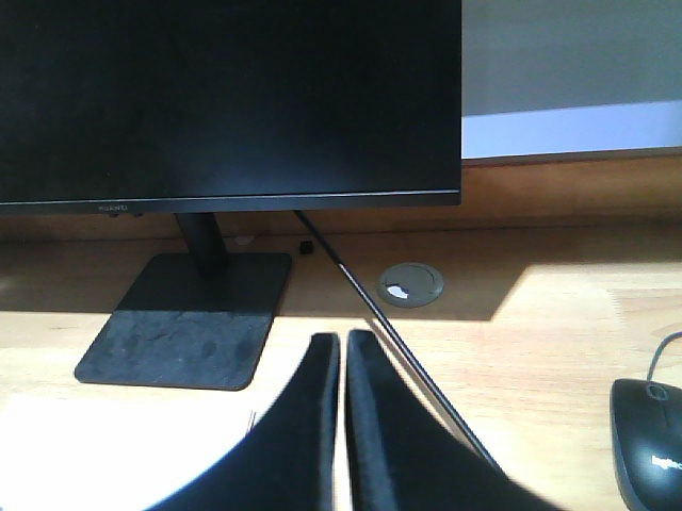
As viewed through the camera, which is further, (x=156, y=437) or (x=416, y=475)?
(x=156, y=437)

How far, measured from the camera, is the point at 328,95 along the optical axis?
0.340 meters

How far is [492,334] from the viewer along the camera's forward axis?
474mm

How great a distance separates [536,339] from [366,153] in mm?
237

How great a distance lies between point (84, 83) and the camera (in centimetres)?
36.5

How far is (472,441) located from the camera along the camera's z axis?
38.3cm

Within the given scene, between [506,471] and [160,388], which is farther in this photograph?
[160,388]

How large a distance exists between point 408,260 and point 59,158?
345 mm

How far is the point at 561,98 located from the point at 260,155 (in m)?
0.822

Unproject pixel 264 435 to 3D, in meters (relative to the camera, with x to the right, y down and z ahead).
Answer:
(-0.011, 0.029, 0.076)

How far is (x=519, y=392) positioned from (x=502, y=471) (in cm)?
7.0

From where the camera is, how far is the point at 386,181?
36.8 centimetres

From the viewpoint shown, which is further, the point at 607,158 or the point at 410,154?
the point at 607,158

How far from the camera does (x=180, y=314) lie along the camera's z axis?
0.541m

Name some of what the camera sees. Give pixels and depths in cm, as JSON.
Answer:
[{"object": "black mouse", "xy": [650, 442], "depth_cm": 34.3}, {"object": "paper", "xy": [107, 458], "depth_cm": 42.0}, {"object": "round grommet", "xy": [411, 285], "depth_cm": 54.0}]

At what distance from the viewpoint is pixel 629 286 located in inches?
19.53

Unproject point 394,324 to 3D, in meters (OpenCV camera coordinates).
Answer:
(0.052, 0.084, 0.503)

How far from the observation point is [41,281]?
63.6 cm
